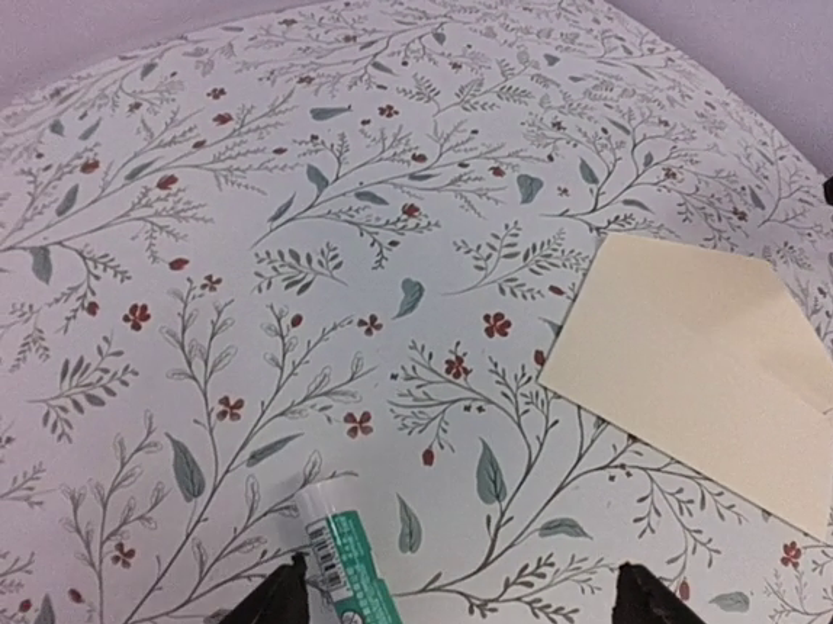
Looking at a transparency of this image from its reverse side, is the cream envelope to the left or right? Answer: Left.
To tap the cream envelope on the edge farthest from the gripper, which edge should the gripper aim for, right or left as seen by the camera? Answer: Right.
